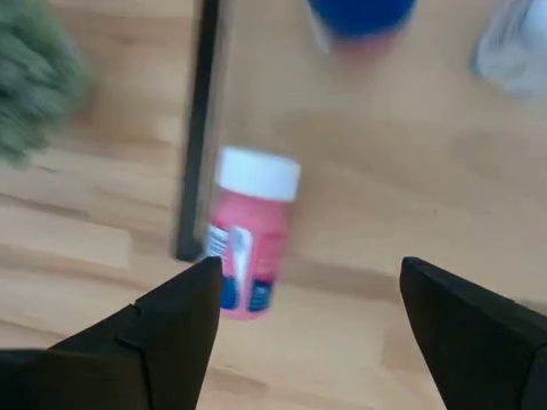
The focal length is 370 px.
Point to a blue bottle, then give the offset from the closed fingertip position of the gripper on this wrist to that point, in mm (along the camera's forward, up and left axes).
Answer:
(362,17), offset (9, 79, -16)

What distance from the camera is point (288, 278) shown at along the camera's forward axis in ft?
1.190

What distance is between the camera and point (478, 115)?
0.576 feet

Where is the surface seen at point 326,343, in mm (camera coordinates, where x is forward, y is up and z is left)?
(365, -137, -53)

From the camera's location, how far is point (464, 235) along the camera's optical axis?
18.5 cm

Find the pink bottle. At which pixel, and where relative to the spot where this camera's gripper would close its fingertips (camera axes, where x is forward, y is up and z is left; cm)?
[247, 232], offset (5.9, 0.6, 2.4)

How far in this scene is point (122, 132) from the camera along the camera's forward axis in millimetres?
373

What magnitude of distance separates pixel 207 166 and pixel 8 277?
0.388 m

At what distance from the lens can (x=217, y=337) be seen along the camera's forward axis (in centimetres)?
38.7

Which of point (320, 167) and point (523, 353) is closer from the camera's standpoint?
point (523, 353)

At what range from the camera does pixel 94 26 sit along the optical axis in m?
0.360

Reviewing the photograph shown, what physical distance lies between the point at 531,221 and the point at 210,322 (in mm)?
168

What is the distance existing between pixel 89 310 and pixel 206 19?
365mm

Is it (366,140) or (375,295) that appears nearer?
(366,140)

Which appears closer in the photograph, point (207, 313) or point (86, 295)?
point (207, 313)

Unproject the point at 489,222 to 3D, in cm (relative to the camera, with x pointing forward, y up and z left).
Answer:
(18.1, -0.9, -10.8)

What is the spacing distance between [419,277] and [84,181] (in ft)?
1.248

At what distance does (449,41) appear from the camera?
17.4 cm

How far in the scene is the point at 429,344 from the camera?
3.54 inches
